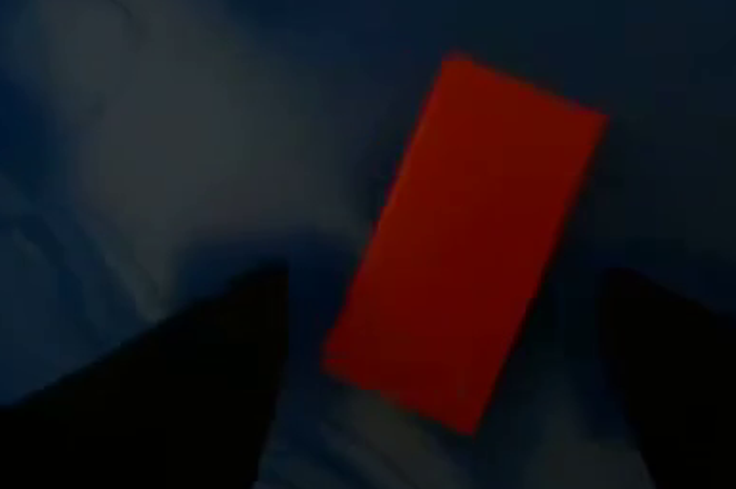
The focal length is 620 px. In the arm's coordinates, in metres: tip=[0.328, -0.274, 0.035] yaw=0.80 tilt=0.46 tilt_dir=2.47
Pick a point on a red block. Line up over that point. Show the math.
Red block: at (467, 245)
Where the gripper would land: (447, 290)
Error right in the picture ≈ 0.002 m
Error up in the picture ≈ 0.008 m
Picture right, in the arm's axes = (cos(yaw), sin(yaw)) = (cos(0.80), sin(0.80)) = (0.697, 0.717)
Picture up, in the arm's axes = (-sin(yaw), cos(yaw)) = (-0.717, 0.697)
Move = error right × picture right + error up × picture up = 0.002 × (0.697, 0.717) + 0.008 × (-0.717, 0.697) = (-0.004, 0.007) m
Target = tip + move = (0.328, -0.274) + (-0.004, 0.007) = (0.324, -0.267) m
Length of the move = √((-0.004)² + 0.007²) = 0.008 m
Lined up before moving (within 0.02 m)? 0.008 < 0.02, so yes
